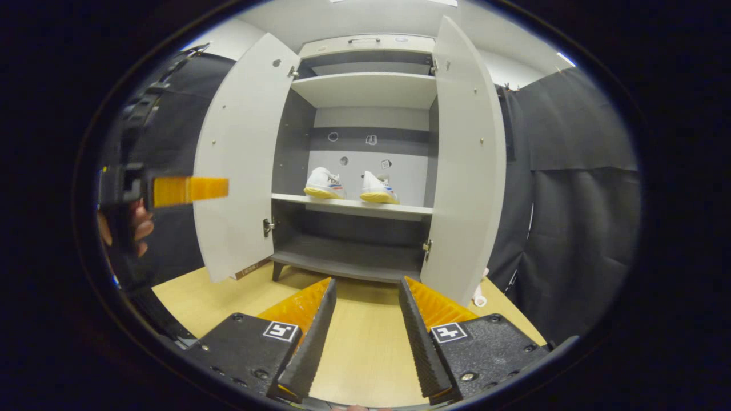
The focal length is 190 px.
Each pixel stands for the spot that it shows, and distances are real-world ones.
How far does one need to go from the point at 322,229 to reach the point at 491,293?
740mm

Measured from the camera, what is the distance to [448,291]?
9.53 inches

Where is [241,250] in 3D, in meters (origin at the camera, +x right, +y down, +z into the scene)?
(-0.325, 0.120, 0.384)

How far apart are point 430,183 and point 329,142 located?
1.515 feet

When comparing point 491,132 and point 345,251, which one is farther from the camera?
point 345,251

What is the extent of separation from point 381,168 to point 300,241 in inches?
17.47

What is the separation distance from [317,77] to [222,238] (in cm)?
60.6

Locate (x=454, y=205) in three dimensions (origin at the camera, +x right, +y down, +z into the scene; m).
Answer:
(0.150, -0.010, 0.285)

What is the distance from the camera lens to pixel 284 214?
582 mm

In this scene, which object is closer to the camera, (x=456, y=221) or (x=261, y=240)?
(x=456, y=221)

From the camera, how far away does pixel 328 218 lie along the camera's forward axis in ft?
2.377

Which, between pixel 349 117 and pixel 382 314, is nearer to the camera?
pixel 382 314

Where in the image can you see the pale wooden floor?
(360, 348)

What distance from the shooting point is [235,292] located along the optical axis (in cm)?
40.0

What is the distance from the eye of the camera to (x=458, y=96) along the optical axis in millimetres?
239

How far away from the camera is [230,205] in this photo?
340 millimetres

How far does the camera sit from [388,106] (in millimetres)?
649

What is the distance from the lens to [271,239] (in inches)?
20.17
